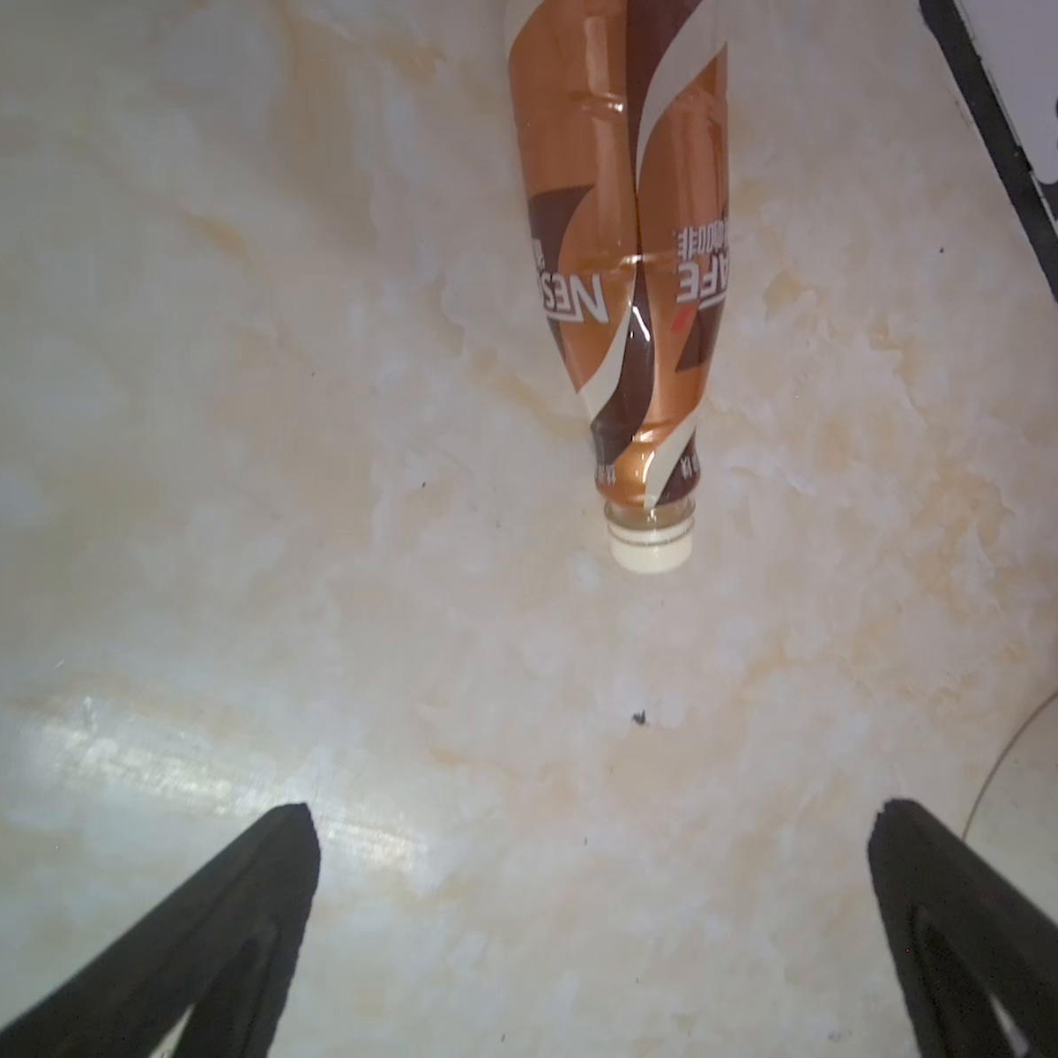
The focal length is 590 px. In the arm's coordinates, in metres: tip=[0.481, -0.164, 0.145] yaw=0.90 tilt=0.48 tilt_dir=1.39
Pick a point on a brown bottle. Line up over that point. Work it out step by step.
Brown bottle: pixel (618, 68)
Going straight down, the gripper lands at: (426, 569)
Gap right in the picture ≈ 0.041 m
Gap up in the picture ≈ 0.132 m
Picture right, in the arm's axes = (cos(yaw), sin(yaw)) = (cos(0.90), sin(0.90)) = (0.622, 0.783)
Picture up, in the arm's axes = (-sin(yaw), cos(yaw)) = (-0.783, 0.622)
Move = gap right × picture right + gap up × picture up = 0.041 × (0.622, 0.783) + 0.132 × (-0.783, 0.622) = (-0.078, 0.114) m
Target = tip + move = (0.481, -0.164) + (-0.078, 0.114) = (0.403, -0.050) m
Distance to move = √((-0.078)² + 0.114²) = 0.138 m
Lined up already (within 0.02 m)? 0.138 ≥ 0.02, so no
